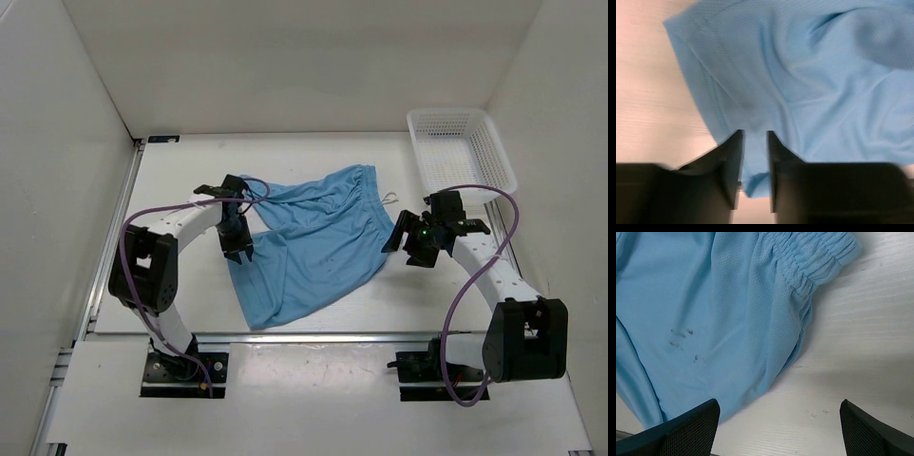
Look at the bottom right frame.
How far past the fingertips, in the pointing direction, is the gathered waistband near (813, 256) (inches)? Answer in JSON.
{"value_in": 2.6}
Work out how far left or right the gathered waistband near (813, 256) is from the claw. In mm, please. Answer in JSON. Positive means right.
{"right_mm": 21}
